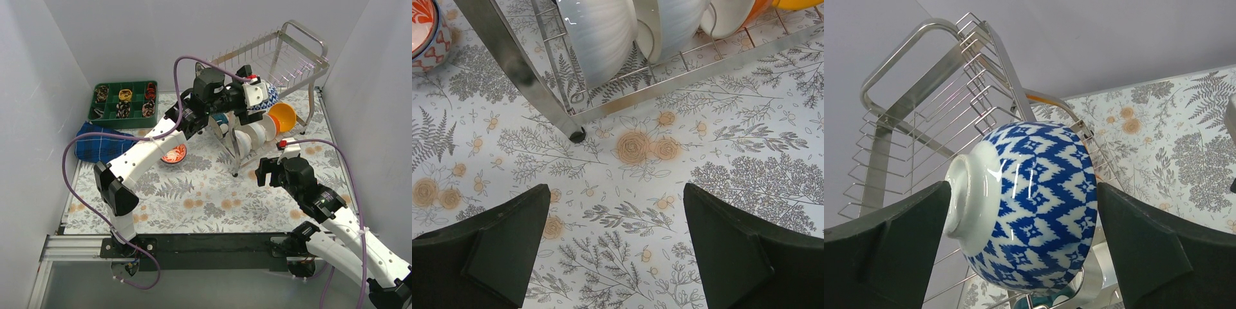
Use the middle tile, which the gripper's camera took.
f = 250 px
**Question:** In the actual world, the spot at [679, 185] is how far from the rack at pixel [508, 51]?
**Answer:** The distance of the spot at [679, 185] from the rack at pixel [508, 51] is about 8.8 inches.

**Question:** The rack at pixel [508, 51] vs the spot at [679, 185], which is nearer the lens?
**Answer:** In this photo, of the rack at pixel [508, 51] and the spot at [679, 185], the one closer to the camera is the rack at pixel [508, 51].

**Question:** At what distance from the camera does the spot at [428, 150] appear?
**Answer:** Along the camera's viewing axis, the spot at [428, 150] is 13.9 inches out.

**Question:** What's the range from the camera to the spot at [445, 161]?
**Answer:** The camera is separated from the spot at [445, 161] by 13.6 inches.

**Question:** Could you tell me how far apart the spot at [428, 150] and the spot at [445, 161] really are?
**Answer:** The distance from the spot at [428, 150] to the spot at [445, 161] is 1.3 inches.

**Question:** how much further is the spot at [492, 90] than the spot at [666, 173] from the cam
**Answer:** With the spot at [666, 173] set to zero depth, the spot at [492, 90] sits at 2.0 inches.

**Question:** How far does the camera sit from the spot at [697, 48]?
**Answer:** The spot at [697, 48] is at a depth of 13.0 inches.

